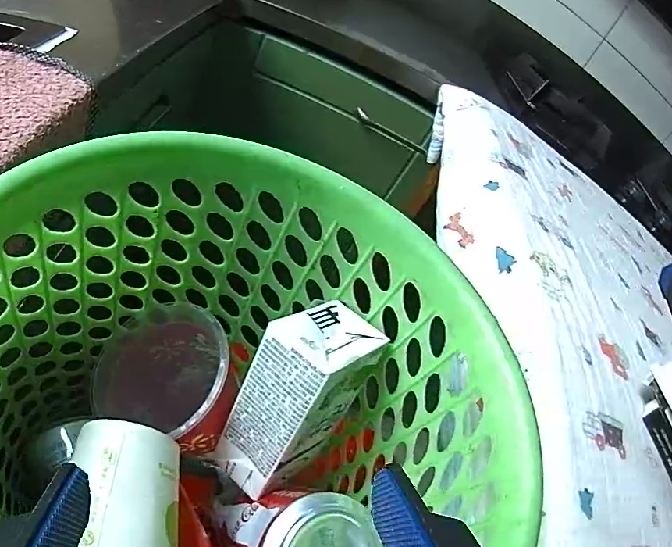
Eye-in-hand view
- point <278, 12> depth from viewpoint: 564 millimetres.
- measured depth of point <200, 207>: 247 millimetres.
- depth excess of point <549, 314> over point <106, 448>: 126 millimetres.
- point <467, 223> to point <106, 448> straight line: 341 millimetres.
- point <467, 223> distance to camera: 417 millimetres.
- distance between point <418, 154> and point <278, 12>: 276 millimetres.
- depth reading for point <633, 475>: 255 millimetres.
